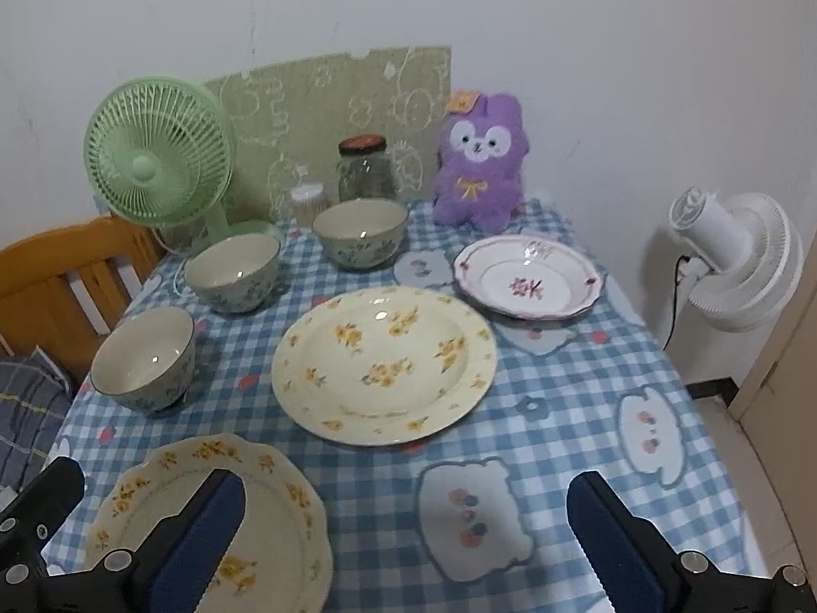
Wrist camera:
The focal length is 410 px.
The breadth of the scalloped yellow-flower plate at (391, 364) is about 20.4 cm.
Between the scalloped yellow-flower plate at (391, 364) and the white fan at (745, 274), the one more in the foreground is the scalloped yellow-flower plate.
